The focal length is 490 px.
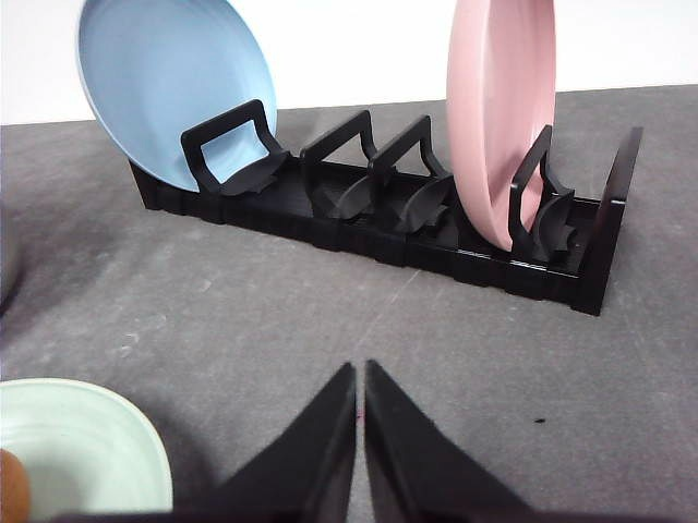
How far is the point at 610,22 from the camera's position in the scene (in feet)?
2.050

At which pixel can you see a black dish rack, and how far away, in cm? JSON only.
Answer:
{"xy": [381, 213], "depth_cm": 35.7}

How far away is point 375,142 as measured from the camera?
0.576 metres

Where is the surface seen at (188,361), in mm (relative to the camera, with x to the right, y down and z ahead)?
(-103, 61, 299)

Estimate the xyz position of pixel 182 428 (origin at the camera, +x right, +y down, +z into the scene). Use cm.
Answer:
(-9.2, 8.8, 25.9)

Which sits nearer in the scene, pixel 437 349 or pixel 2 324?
pixel 437 349

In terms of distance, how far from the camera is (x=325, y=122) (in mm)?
648

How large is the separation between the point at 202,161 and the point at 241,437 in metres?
0.262

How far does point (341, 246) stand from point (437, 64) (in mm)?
399

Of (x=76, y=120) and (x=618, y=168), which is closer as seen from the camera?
(x=618, y=168)

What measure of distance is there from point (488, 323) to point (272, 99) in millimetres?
339

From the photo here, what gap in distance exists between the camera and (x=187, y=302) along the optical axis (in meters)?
0.347

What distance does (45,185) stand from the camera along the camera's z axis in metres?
0.540

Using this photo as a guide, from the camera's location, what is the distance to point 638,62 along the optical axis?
64.8 cm

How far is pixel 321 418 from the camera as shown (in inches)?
3.69

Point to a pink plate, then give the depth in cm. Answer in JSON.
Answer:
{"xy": [503, 109], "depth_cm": 36.6}

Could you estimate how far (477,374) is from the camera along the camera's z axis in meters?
0.274

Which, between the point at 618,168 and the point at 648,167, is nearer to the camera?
the point at 618,168

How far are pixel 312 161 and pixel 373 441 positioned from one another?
296 mm

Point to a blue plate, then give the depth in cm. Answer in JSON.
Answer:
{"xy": [169, 88], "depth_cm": 45.1}
